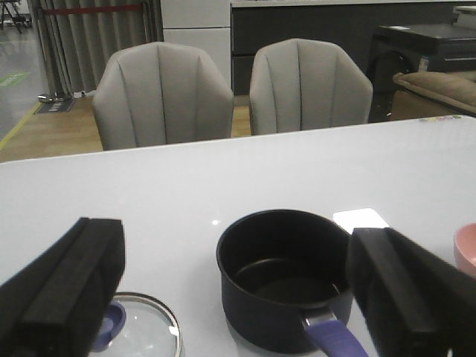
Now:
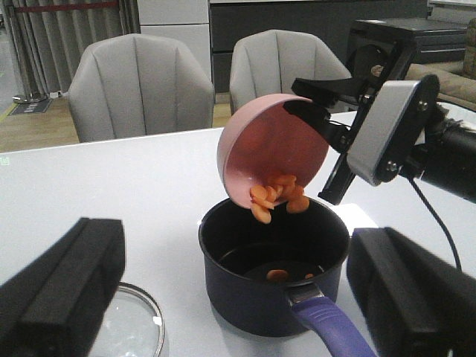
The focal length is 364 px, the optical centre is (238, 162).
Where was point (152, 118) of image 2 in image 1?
[172, 125]
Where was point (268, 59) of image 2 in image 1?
[288, 68]
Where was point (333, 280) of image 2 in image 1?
[347, 302]
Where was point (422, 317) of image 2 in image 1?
on the gripper
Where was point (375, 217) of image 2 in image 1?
hidden
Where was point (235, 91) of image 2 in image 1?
[255, 100]
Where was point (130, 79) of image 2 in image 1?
[153, 85]
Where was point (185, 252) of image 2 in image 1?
[202, 265]
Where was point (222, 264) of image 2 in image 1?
[236, 280]
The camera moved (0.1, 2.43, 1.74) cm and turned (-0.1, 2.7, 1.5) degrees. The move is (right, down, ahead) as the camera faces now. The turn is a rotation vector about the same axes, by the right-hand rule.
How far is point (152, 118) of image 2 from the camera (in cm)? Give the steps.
Match in image 1: (172, 125)
Lens distortion: small
Without the rotation = (172, 125) rotated by (0.1, -2.7, -1.5) degrees = (153, 126)
Parallax in y = 126 − 118 = 8 px, too small to triangulate
Depth by eye ≈ 137.5 cm
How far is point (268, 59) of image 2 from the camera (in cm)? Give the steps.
Match in image 1: (288, 68)
Lens distortion: small
Without the rotation = (288, 68) rotated by (0.1, -2.7, -1.5) degrees = (268, 67)
Parallax in y = 67 − 59 = 8 px, too small to triangulate
Depth by eye ≈ 140.4 cm
